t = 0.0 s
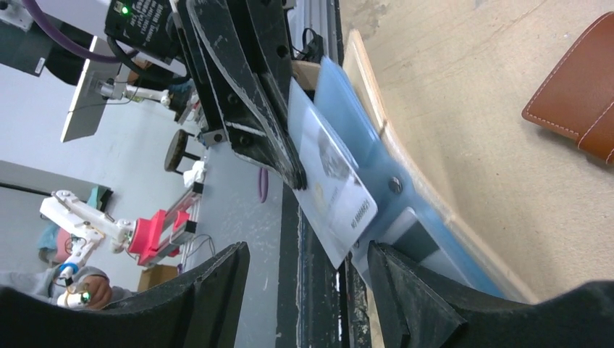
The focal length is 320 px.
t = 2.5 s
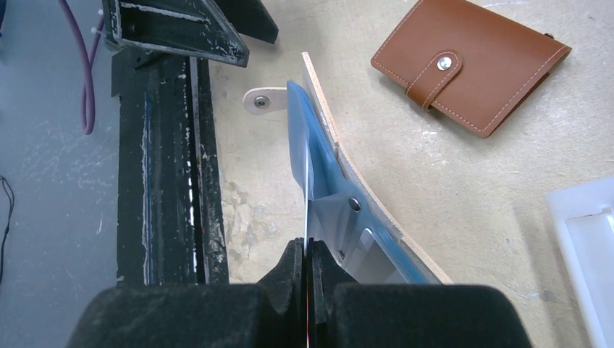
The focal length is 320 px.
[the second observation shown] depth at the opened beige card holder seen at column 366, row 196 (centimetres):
12.2
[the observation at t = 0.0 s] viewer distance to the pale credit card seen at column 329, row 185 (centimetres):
14.4
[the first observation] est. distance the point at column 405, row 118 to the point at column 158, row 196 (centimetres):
276.9
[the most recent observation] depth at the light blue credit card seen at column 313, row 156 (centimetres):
13.4
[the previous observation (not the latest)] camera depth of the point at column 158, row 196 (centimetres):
269.0
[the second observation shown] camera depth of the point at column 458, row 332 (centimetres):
3.0
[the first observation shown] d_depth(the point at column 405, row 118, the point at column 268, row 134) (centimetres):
14.9
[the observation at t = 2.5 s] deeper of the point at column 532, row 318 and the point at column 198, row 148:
point at column 198, row 148
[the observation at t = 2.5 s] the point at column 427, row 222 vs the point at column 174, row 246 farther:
point at column 174, row 246
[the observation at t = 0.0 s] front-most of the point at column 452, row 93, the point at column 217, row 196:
point at column 452, row 93
